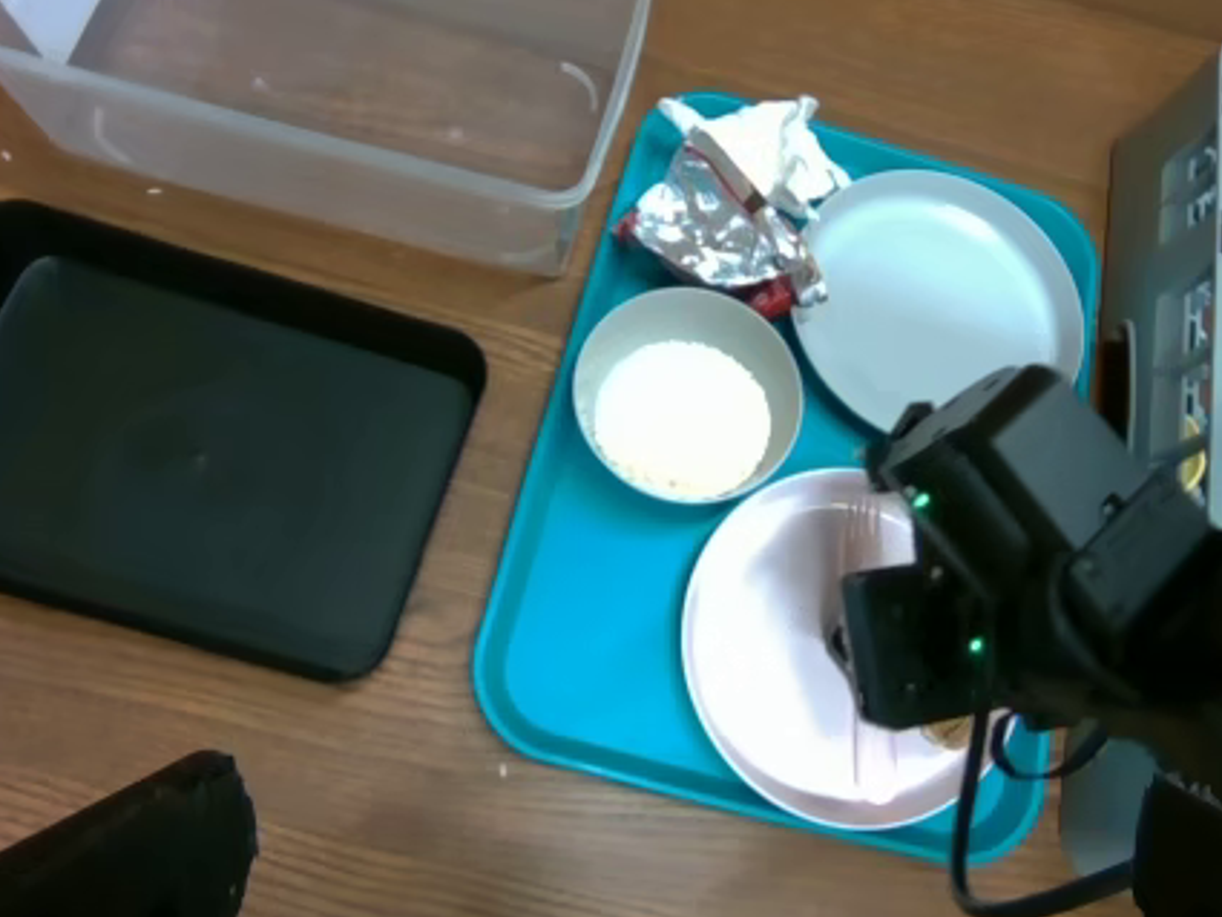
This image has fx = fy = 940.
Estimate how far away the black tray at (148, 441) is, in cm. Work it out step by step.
Actual span ≈ 19.0 cm
Opposite edges: (89, 610), (197, 255)
Apparent span = √((197 - 89)² + (610 - 255)²) = 371 px
Distance = focal length · actual span / apparent span = 940 · 19.0 / 371 = 48.1 cm
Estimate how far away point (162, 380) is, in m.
0.490
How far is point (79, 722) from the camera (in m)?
0.438
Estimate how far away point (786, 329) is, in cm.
55.6
